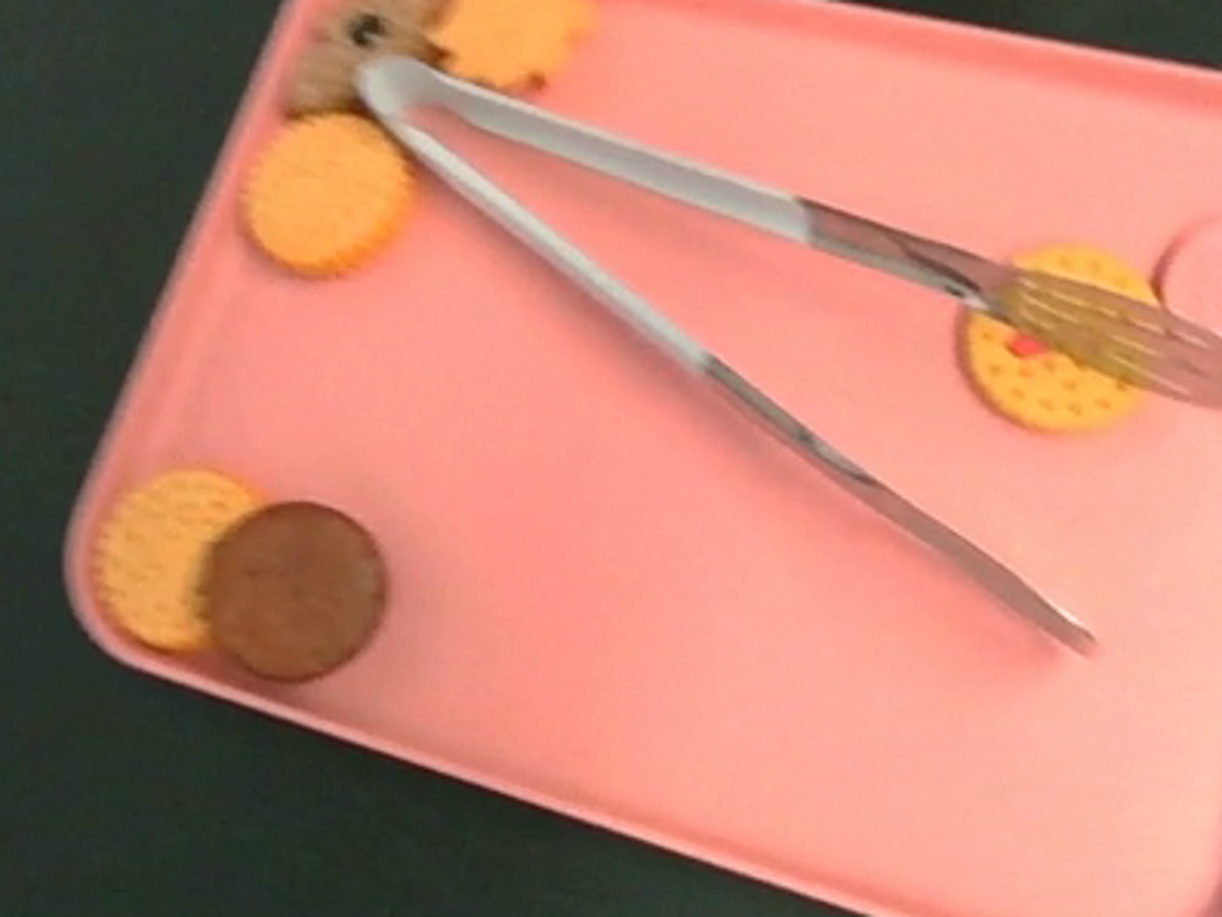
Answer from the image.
<question>Starting from the middle of the photo, should the arm slide right or left to touch the dark brown cookie at pixel x=297, y=561?</question>
<answer>left</answer>
<question>Suppose the image is cut down the middle and the two halves trade places. Would the dark brown cookie at pixel x=297, y=561 then sit in the right-hand half?</question>
<answer>yes</answer>
